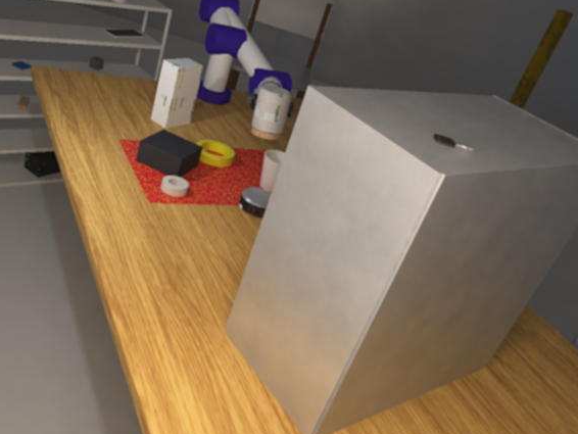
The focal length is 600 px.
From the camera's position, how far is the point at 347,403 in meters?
0.84

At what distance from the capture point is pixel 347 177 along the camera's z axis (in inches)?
29.13

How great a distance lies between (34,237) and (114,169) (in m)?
0.95

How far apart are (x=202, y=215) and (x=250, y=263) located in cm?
38.9

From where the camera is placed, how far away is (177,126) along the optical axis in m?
1.63

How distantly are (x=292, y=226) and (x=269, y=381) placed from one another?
0.25 m

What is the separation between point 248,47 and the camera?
5.877 feet

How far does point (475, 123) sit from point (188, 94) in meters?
0.92

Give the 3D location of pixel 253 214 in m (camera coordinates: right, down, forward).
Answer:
(-0.078, -0.005, 1.323)

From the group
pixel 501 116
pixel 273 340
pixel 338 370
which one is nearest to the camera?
pixel 338 370

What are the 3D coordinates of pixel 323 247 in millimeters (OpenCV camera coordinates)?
(44, 40, 784)

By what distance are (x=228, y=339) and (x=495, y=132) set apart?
50.9cm

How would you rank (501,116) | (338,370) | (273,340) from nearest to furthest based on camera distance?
(338,370) → (273,340) → (501,116)

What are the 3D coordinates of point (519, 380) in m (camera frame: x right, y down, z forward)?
(0.417, 0.297, 1.127)

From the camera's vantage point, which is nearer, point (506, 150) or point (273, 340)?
point (506, 150)

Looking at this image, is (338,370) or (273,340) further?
(273,340)

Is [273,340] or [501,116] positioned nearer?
[273,340]

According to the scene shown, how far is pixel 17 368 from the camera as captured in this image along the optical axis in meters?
1.59

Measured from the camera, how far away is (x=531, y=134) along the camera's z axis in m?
0.91

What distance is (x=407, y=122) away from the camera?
770 millimetres

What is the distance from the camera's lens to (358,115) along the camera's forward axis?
0.73 m

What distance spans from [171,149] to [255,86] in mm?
493

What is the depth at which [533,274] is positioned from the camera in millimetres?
987
